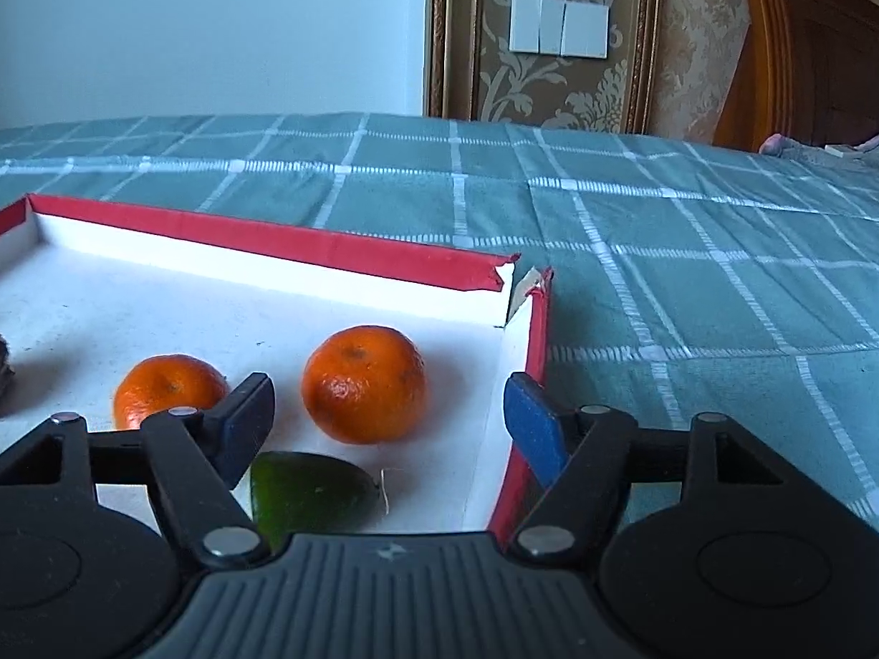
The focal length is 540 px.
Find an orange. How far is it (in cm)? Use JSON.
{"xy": [364, 383], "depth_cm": 17.4}
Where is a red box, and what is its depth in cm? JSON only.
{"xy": [268, 232], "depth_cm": 26.4}
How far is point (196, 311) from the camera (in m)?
0.251
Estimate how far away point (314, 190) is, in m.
0.395
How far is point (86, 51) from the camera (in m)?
0.710
